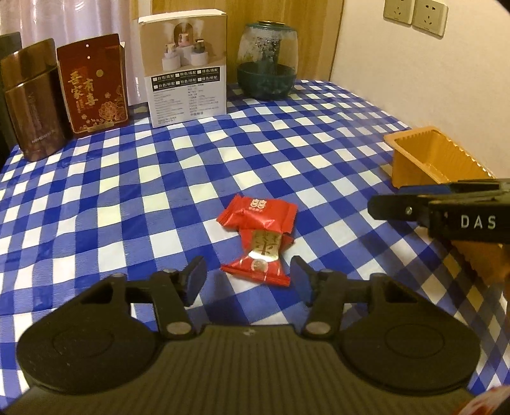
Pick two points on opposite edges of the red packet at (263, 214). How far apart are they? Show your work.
Actual size: about 6.7 cm
Endpoints: (224, 210), (294, 218)
Apparent size = sqrt((294 - 224)^2 + (218 - 210)^2) = 70 px
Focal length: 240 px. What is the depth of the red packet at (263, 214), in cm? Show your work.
Distance = focal length * actual size / apparent size = 240 * 6.7 / 70 = 23.0 cm
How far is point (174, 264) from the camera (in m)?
0.196
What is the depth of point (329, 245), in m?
0.221
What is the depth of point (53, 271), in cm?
16.7
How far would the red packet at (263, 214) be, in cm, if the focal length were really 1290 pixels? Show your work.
Distance = focal length * actual size / apparent size = 1290 * 6.7 / 70 = 123.5 cm
